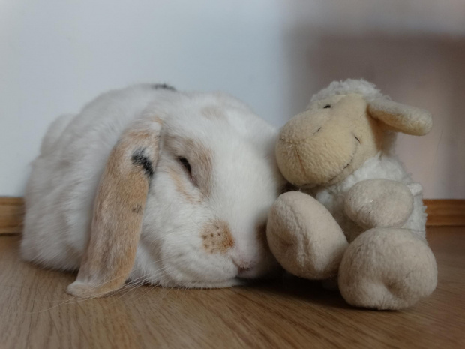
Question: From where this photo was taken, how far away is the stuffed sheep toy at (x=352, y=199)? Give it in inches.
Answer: About 16.4in.

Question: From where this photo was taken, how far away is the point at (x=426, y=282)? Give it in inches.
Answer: About 15.0in.

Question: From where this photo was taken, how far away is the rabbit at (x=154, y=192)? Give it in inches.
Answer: About 18.4in.

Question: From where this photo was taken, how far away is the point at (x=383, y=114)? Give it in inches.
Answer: About 17.3in.

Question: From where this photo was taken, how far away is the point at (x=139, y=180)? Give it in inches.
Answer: About 18.2in.

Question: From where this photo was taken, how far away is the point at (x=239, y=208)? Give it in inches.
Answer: About 17.7in.

